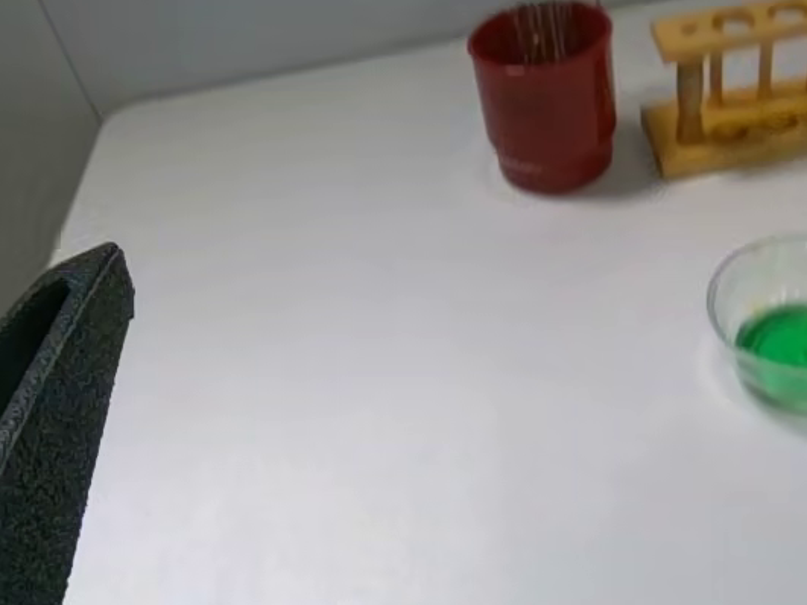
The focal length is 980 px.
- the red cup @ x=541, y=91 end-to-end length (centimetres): 11.0
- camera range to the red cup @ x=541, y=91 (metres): 0.531
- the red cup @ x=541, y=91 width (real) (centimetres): 7.2
